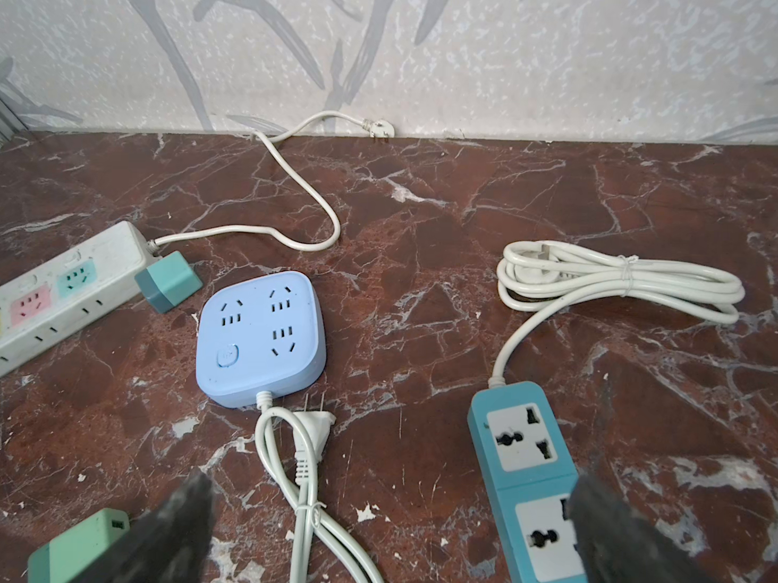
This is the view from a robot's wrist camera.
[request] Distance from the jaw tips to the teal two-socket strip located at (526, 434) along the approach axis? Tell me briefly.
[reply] Approx. 9.8 centimeters.
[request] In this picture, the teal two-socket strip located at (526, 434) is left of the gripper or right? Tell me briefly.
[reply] Right, no doubt.
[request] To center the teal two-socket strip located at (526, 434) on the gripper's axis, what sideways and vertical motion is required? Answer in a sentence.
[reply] Go 8.9 centimeters to the right and 9.0 centimeters down.
